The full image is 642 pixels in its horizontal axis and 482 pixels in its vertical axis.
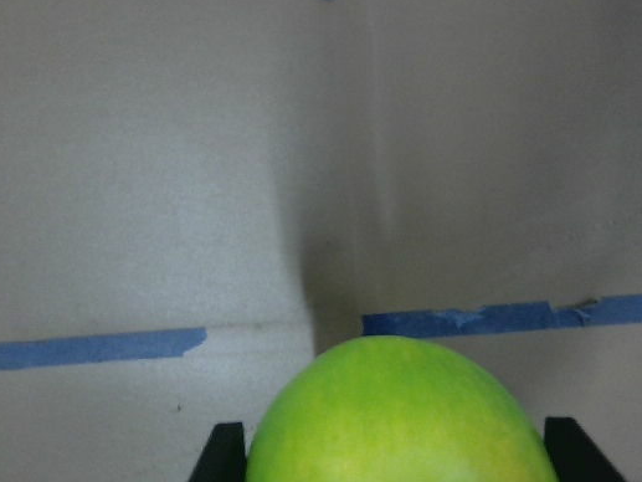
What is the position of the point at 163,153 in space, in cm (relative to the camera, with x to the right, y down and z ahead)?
(-4.6, -2.6, 17.2)

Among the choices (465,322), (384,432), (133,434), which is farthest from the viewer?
(133,434)

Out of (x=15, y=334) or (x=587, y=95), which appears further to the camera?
(x=15, y=334)

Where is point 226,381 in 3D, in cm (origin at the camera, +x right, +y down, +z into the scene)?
(-3.1, 4.7, 19.5)

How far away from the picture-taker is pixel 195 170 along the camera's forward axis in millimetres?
173

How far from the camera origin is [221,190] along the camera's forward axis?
175 mm

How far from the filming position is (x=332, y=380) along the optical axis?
15.8cm

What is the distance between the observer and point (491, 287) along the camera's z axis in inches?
7.00

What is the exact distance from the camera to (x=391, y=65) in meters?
0.159

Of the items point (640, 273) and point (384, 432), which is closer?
point (384, 432)

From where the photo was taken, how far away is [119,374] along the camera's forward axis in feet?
0.648

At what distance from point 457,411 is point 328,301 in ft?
0.186

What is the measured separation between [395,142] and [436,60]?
25 millimetres

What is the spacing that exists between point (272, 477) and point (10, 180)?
4.62 inches

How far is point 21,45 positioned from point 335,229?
0.103 meters

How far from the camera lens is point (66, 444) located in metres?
0.208

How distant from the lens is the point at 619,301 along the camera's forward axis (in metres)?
0.176

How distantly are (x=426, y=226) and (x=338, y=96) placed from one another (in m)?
0.047

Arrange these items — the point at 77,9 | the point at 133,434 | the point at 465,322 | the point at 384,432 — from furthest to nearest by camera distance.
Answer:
1. the point at 133,434
2. the point at 465,322
3. the point at 77,9
4. the point at 384,432

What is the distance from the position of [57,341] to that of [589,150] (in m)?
0.177

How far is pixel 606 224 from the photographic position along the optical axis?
0.553 feet

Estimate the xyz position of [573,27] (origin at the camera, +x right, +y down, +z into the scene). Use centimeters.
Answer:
(6.8, -5.8, 15.2)
